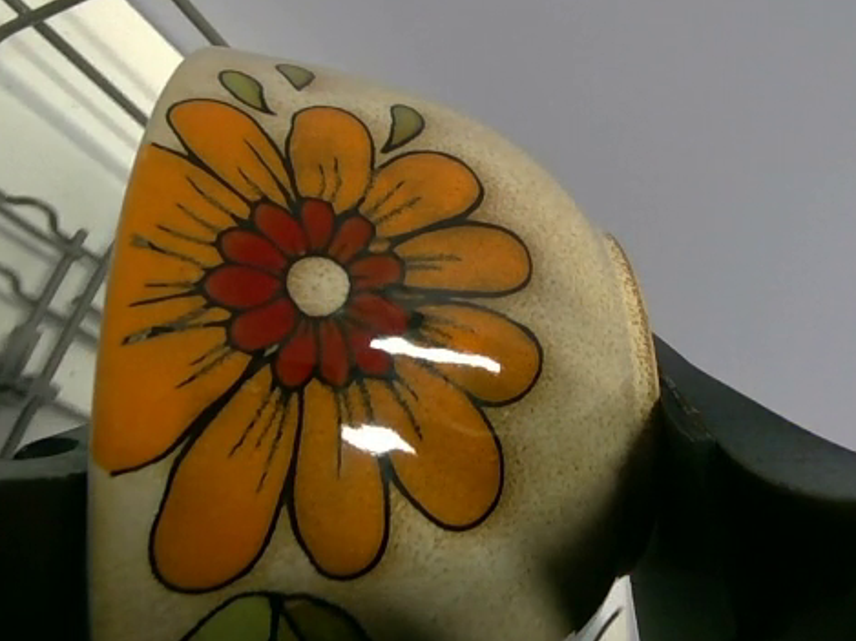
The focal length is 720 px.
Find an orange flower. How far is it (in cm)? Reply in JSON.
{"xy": [296, 340], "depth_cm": 7.4}
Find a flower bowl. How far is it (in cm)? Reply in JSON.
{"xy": [375, 406], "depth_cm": 7.5}
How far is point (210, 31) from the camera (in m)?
0.253
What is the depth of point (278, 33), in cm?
35.0
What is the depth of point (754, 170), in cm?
40.2
